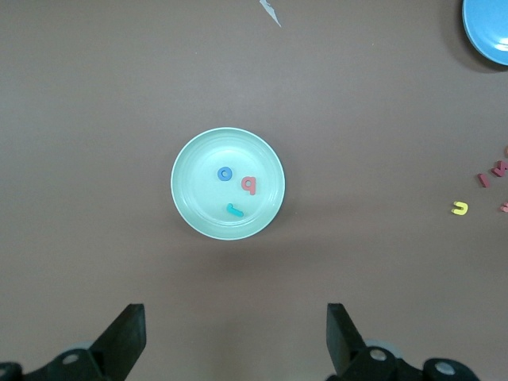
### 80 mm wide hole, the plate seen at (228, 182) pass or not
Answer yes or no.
No.

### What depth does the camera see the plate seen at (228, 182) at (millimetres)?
551 mm.

